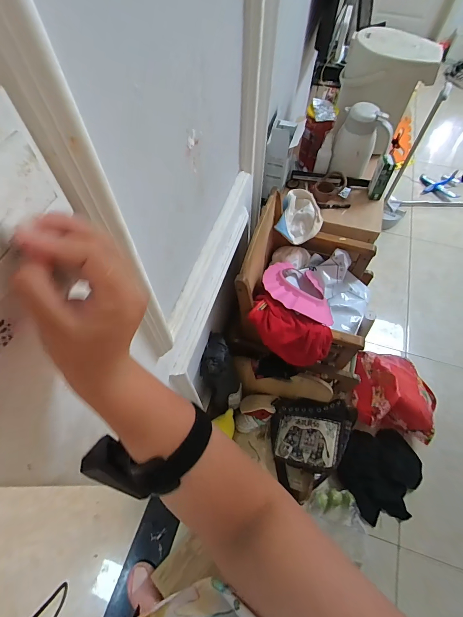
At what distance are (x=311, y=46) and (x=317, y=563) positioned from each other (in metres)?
1.67

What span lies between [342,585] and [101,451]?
0.713ft

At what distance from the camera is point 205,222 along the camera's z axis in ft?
1.80

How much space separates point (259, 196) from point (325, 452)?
82.1 centimetres

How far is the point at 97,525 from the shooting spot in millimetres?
1171

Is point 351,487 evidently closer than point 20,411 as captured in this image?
No

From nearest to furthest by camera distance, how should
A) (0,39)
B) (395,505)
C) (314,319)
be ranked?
(0,39) < (314,319) < (395,505)

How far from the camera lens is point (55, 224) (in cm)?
18.3

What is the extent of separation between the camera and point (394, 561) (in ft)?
3.56

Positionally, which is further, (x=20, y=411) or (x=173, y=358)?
(x=173, y=358)

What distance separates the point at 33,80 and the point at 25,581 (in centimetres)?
149.7

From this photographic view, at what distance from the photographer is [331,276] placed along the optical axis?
103.1 cm

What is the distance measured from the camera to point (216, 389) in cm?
90.0

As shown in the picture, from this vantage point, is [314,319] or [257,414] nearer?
[314,319]

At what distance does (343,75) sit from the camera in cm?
109.4

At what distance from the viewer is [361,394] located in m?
1.29

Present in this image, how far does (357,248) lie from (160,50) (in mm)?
789

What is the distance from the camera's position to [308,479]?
953 mm

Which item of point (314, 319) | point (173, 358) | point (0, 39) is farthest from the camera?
point (314, 319)

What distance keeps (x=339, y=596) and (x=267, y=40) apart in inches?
32.89

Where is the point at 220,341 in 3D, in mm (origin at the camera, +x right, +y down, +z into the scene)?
(-31, 93, 847)

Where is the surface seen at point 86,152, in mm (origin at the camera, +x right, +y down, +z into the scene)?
(-98, -105, 203)

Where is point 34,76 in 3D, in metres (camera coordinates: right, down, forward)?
(-0.106, -0.125, 0.163)
